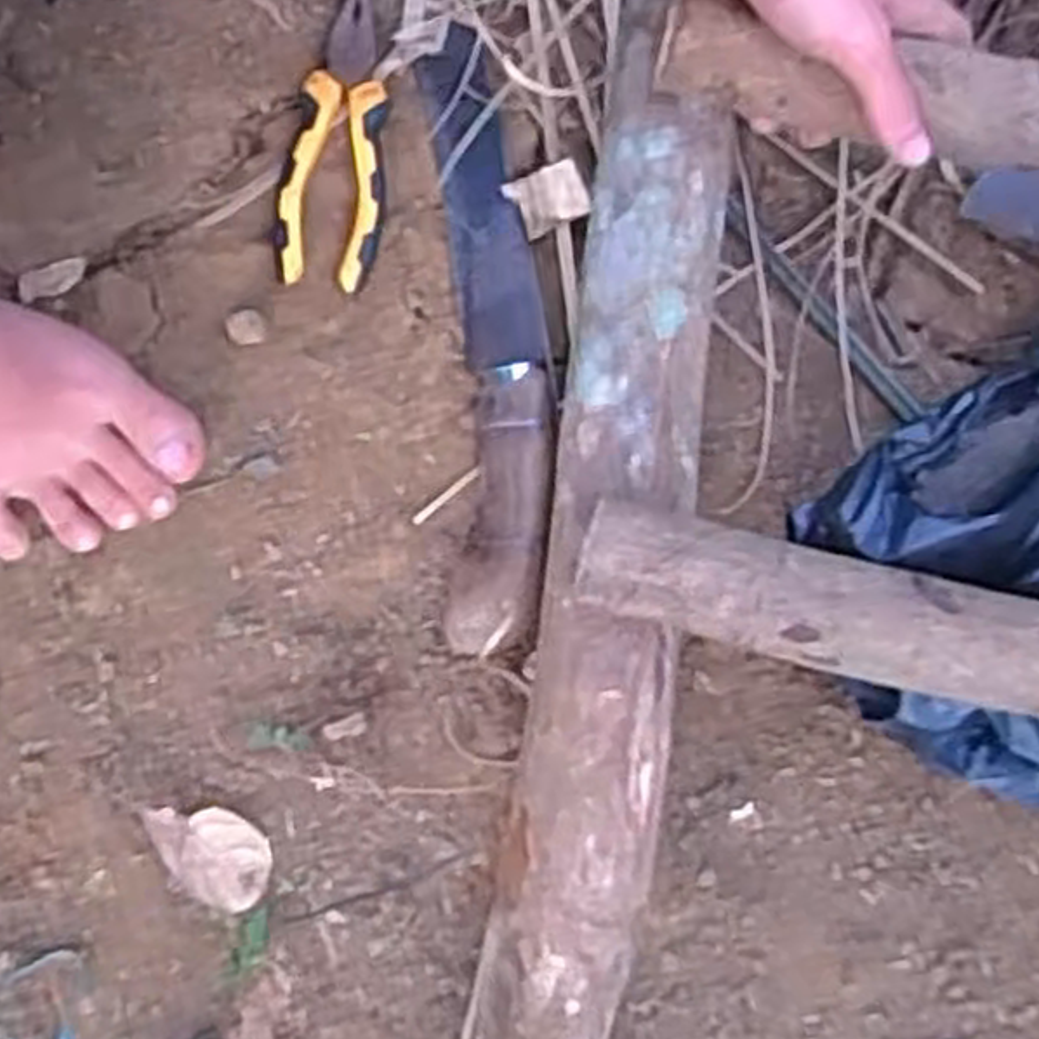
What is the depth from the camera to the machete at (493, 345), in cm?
62.6
